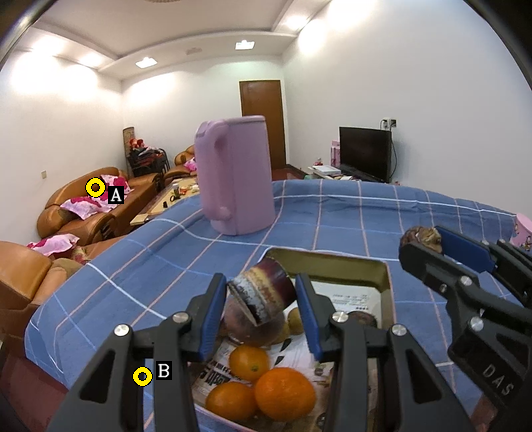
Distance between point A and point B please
3.082 meters.

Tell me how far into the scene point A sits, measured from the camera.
2.089 meters.

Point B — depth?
0.054 meters.

